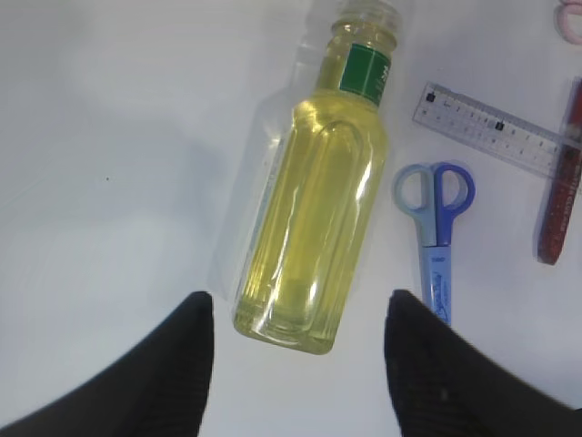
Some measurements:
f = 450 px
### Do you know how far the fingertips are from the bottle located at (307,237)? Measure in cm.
The bottle located at (307,237) is 12.3 cm away.

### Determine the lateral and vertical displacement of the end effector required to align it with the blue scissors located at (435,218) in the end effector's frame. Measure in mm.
You'd move 93 mm right and 44 mm down.

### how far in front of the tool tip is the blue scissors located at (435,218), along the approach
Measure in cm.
Looks like 17.7 cm.

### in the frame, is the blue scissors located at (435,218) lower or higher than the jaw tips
In the frame, the blue scissors located at (435,218) appears higher than the jaw tips.

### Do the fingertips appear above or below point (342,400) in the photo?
The fingertips appear above point (342,400) in the photo.

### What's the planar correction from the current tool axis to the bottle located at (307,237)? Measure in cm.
Shift 0.6 cm right and 3.1 cm down.

